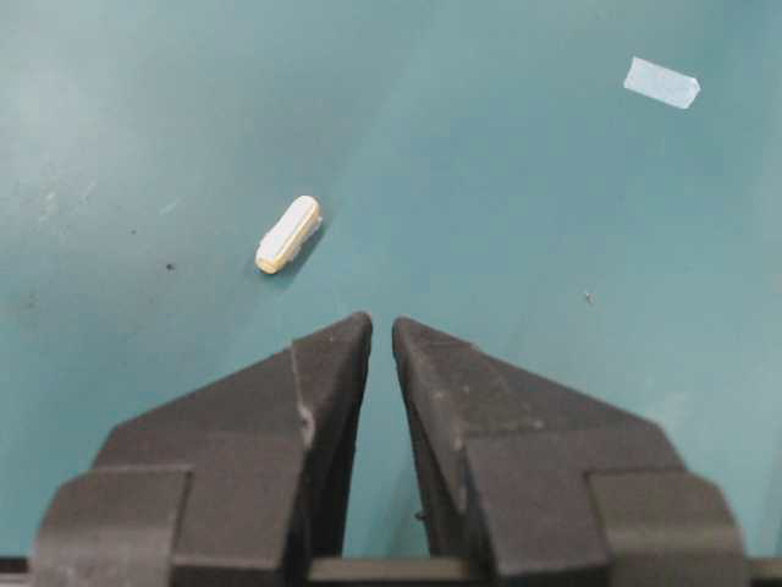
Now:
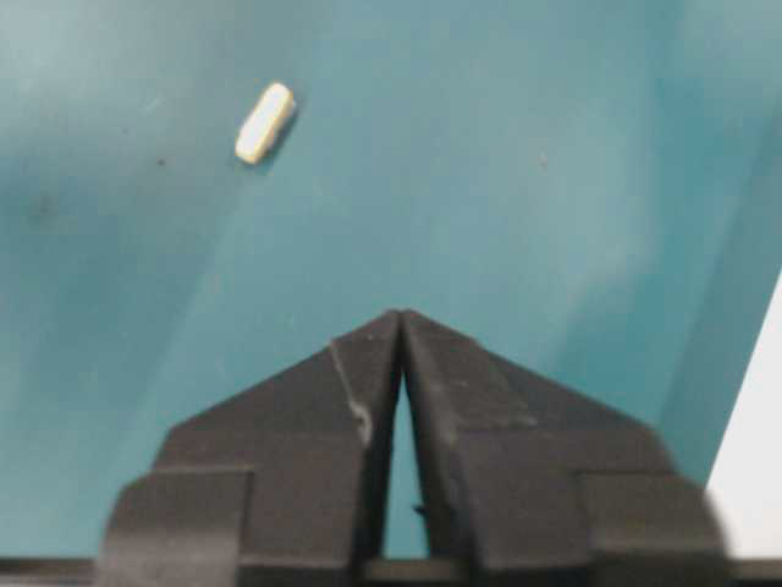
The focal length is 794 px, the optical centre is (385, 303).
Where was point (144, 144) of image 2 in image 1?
[153, 247]
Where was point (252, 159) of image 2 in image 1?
[271, 268]
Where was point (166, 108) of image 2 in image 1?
[182, 214]
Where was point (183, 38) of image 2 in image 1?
[208, 152]
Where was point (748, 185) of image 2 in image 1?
out of view
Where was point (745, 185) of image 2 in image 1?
out of view
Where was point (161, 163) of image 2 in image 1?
[170, 267]
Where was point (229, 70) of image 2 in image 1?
[253, 184]
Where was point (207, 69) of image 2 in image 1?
[230, 181]
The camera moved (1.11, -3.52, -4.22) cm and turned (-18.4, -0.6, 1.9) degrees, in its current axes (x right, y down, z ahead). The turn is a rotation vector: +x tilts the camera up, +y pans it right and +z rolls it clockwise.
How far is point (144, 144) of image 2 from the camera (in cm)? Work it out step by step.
Same point in image 1: (153, 247)
Lens distortion: small
Without the rotation = (153, 247) rotated by (18.4, 0.6, -1.9) degrees = (138, -16)
Disparity in y = -16 - 144 = -160 px
Pixels from centre = -16 - 303 = -319 px
Depth = (focal length * move down - pixels from centre * move ahead) / disparity = (794 * (-3.52) - (-319) * (-4.22)) / (-160) = (-2794.88 - 1346.18) / (-160) = -4141.06 / (-160) = 25.9 cm
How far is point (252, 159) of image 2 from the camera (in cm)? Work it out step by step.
Same point in image 1: (271, 268)
Lens distortion: small
Without the rotation = (271, 268) rotated by (18.4, 0.6, -1.9) degrees = (266, 4)
Disparity in y = 4 - 159 = -155 px
Pixels from centre = 4 - 303 = -299 px
Depth = (focal length * move down - pixels from centre * move ahead) / disparity = (794 * (-3.52) - (-299) * (-4.22)) / (-155) = (-2794.88 - 1261.78) / (-155) = -4056.66 / (-155) = 26.2 cm
